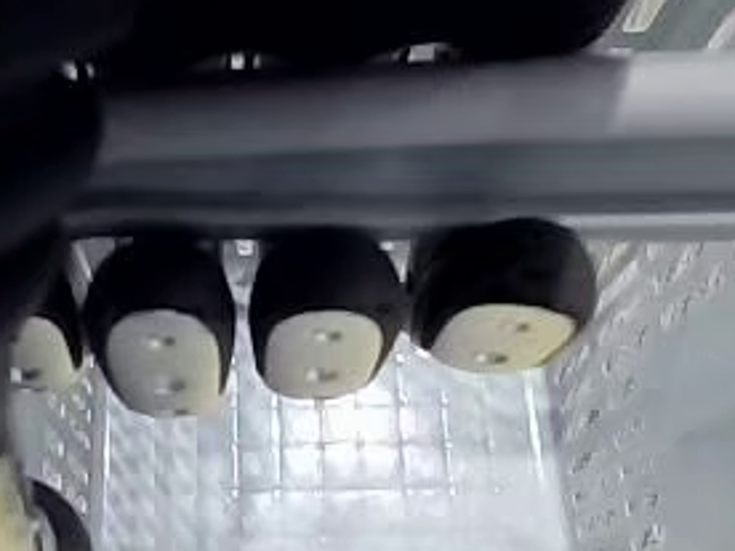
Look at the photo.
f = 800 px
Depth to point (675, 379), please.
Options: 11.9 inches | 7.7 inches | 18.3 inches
11.9 inches
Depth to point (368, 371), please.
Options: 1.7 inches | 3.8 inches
3.8 inches
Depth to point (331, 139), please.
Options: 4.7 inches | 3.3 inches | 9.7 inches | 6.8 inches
3.3 inches
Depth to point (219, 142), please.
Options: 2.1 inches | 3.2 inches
3.2 inches
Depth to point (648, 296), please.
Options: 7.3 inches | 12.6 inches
12.6 inches
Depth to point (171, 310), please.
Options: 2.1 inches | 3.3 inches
3.3 inches
